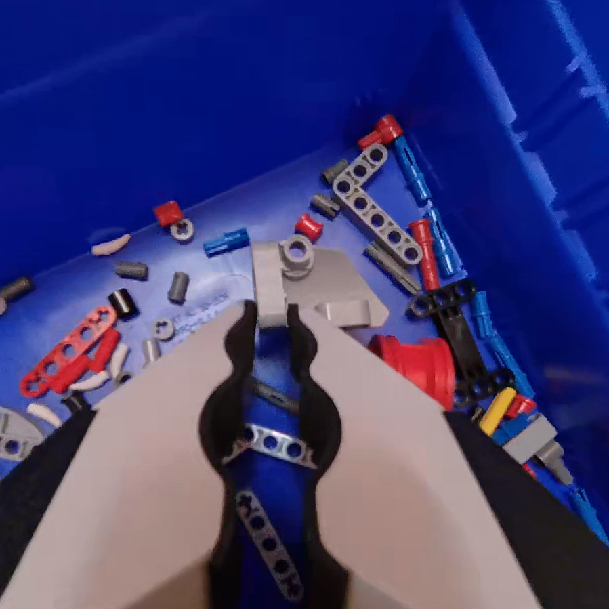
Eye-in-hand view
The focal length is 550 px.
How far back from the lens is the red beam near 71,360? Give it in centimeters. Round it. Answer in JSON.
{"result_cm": 17}
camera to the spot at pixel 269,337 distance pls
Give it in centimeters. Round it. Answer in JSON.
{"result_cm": 19}
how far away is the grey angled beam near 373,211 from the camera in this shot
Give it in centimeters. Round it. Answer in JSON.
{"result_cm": 19}
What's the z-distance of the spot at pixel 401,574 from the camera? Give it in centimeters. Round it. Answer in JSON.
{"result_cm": 7}
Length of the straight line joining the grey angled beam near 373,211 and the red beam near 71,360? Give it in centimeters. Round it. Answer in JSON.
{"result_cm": 11}
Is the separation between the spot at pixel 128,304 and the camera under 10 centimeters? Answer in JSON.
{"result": false}
